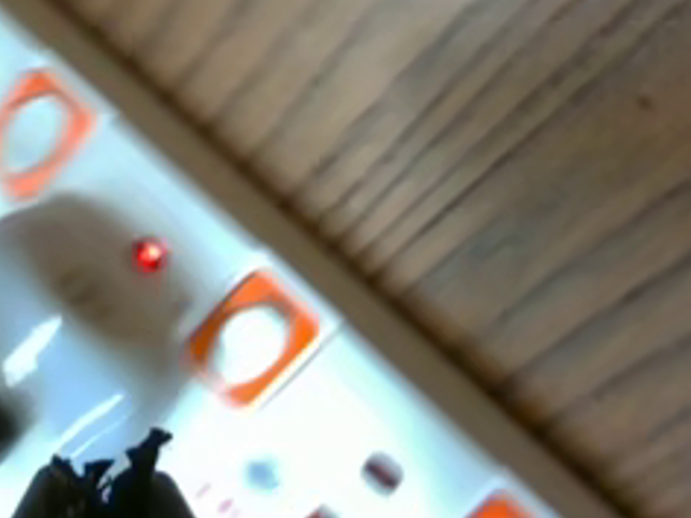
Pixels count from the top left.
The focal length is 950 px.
What's the camera depth reading for pixel (39, 437)?
(A) 21.8cm
(B) 14.4cm
(C) 33.0cm
(D) 50.1cm
B
Pixel (484, 171) to pixel (212, 103), how far?
(A) 5.1cm
(B) 11.0cm
(C) 2.4cm
A
camera to pixel (352, 30) distance pls
(A) 16.9cm
(B) 10.1cm
A
Find the distance between pixel (212, 103) and the camera.
(A) 18.1cm
(B) 34.0cm
(C) 9.6cm
A
Distance of pixel (484, 171) from the lens?
(A) 10.6cm
(B) 17.3cm
B
How far is pixel (680, 466) from me, looking through this camera?
(A) 12.0cm
(B) 18.4cm
B
Estimate the true distance between pixel (39, 437) and pixel (54, 80).
(A) 14.0cm
(B) 30.6cm
(C) 66.7cm
(D) 6.4cm
D
What's the as-the-crow-flies distance from pixel (352, 30) to pixel (680, 466)?
(A) 38.8cm
(B) 9.4cm
(C) 19.1cm
B
